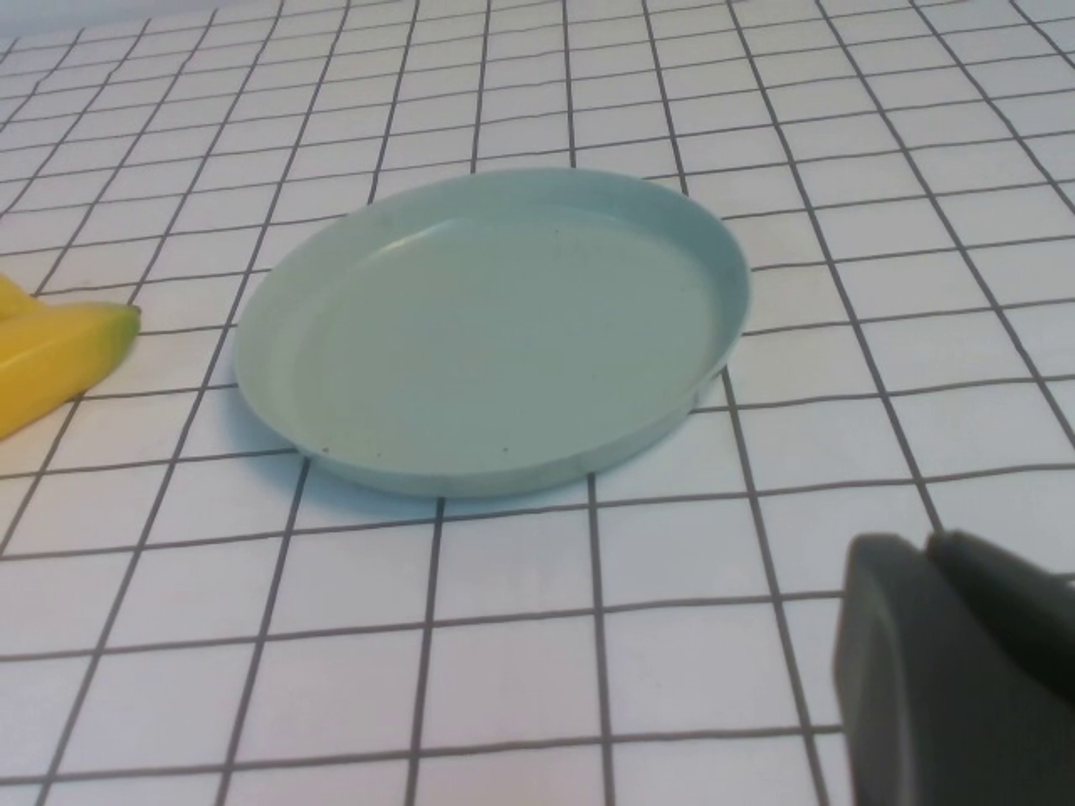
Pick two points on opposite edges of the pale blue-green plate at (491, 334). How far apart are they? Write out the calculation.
Real size ≈ 18.0 cm
Edges: (236, 355), (747, 312)
Size in pixels = sqrt((747 - 236)^2 + (355 - 312)^2) = 513 px
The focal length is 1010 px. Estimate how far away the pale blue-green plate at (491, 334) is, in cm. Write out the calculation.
Distance = focal length * real size / size in pixels = 1010 * 18.0 / 513 = 35.4 cm
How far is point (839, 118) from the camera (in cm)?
48.8
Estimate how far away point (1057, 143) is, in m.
0.447
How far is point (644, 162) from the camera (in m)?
0.479
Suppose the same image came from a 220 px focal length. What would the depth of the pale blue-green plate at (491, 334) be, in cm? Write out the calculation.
Distance = focal length * real size / size in pixels = 220 * 18.0 / 513 = 7.7 cm
